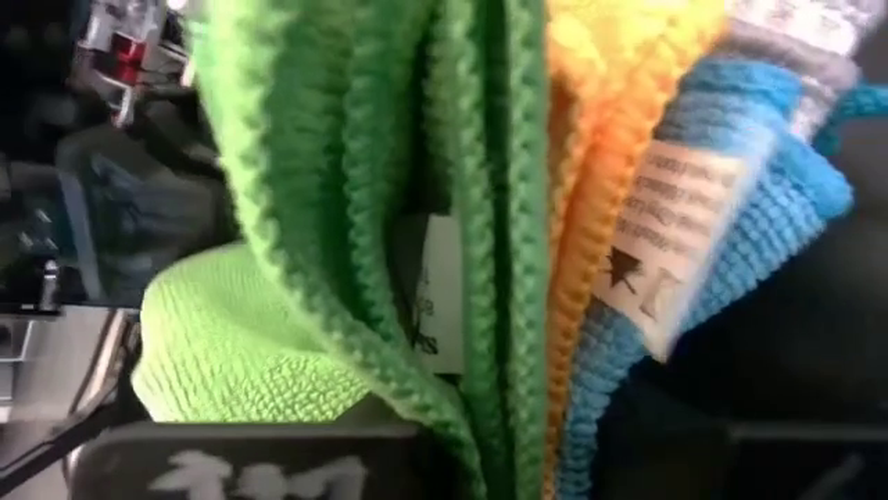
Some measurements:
Measured end to end, the small white tag seen at (436, 310) is approximately 0.026 m.
Seen from the camera, the orange towel lies at a depth of 0.073 m.
Measured in 3D, the distance from the orange towel seen at (627, 43) to the small white tag seen at (436, 310) is 0.054 m.
The small white tag seen at (436, 310) sits 0.076 m from the camera.
